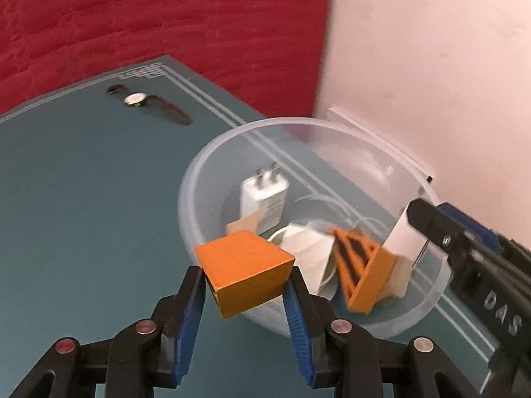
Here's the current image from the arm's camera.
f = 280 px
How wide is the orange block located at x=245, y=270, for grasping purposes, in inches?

1.3

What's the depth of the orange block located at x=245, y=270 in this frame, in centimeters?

10.2

